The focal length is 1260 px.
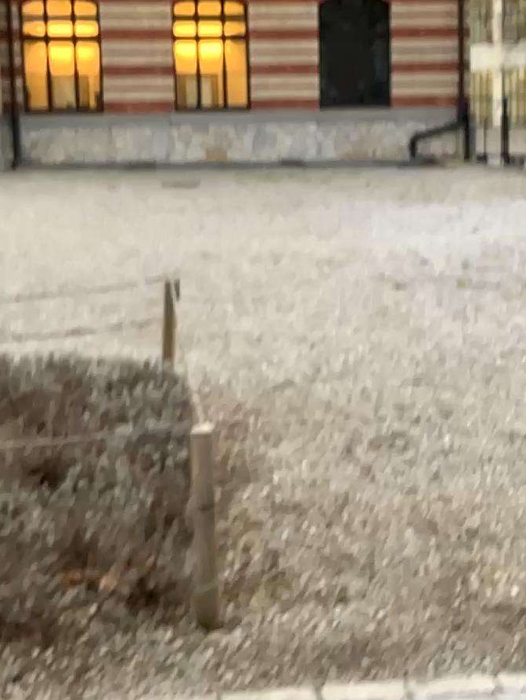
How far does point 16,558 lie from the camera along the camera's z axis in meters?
4.00

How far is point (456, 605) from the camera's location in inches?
152

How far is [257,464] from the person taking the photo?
16.4 ft

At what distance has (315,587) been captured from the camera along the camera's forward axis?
157 inches

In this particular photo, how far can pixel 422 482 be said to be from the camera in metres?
4.84

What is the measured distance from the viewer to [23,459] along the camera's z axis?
4770mm
